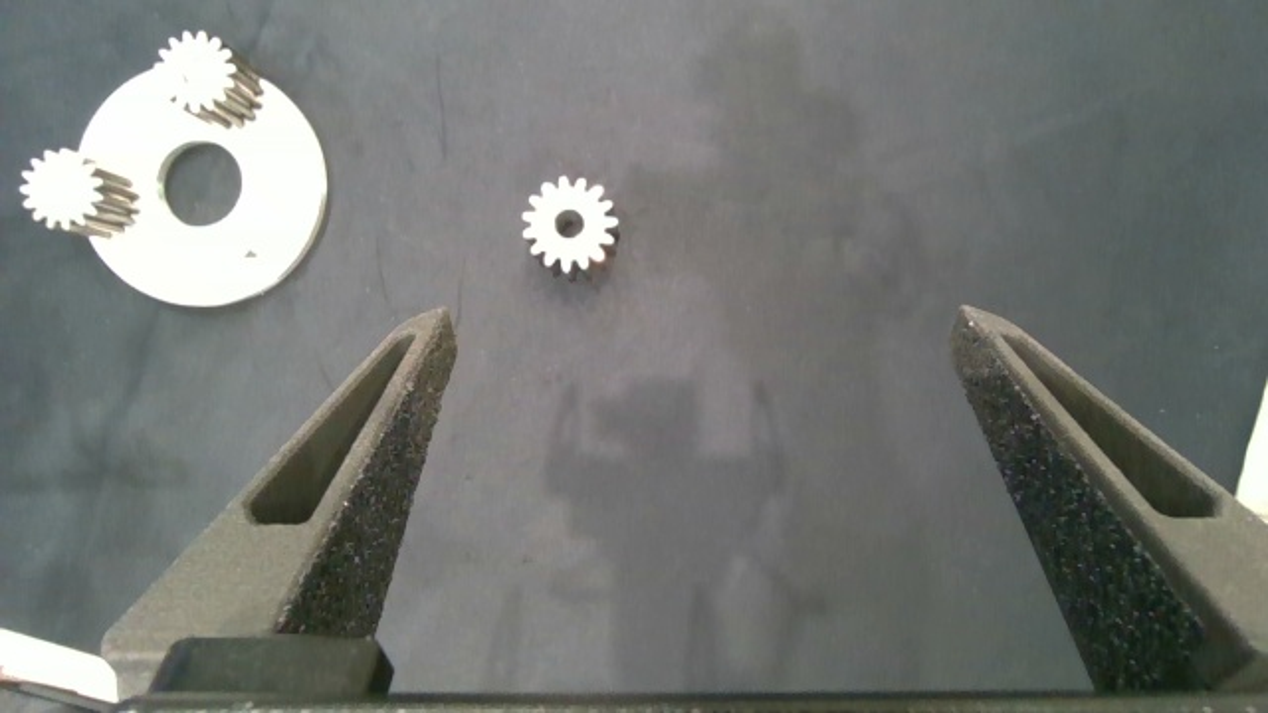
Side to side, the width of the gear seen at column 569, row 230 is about 43 mm.
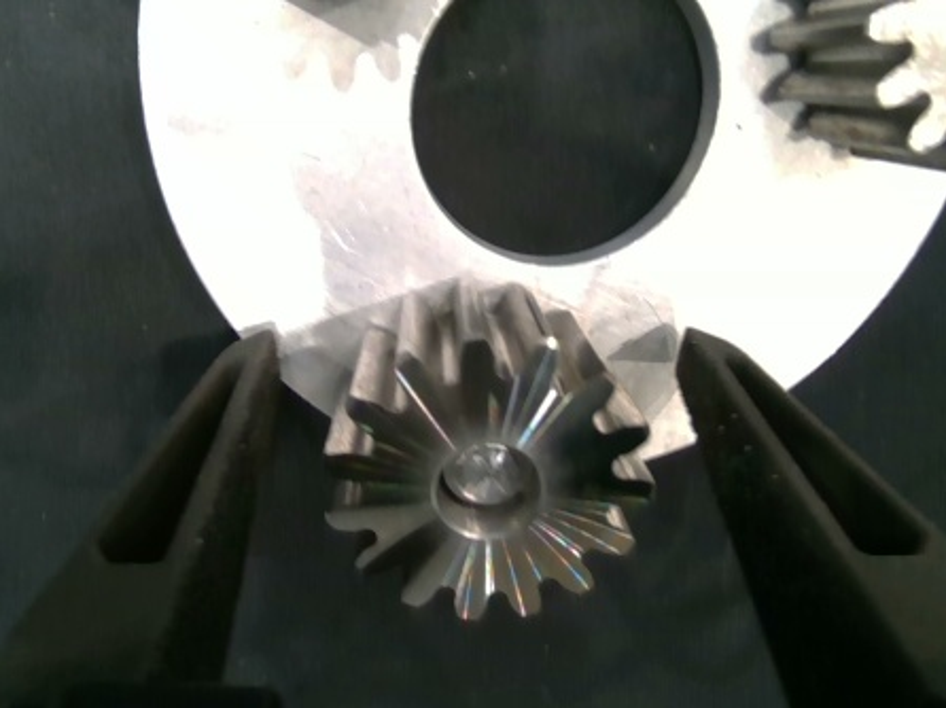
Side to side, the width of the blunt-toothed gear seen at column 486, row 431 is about 45 mm.
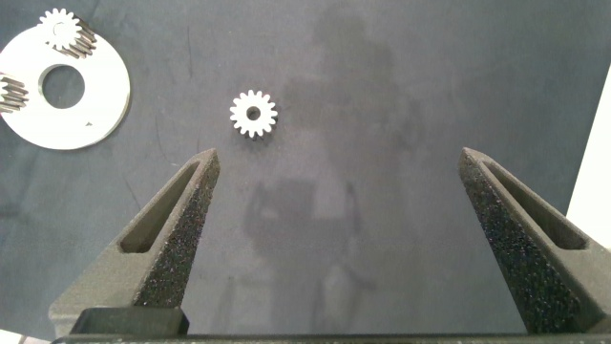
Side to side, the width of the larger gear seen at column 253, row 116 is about 48 mm.
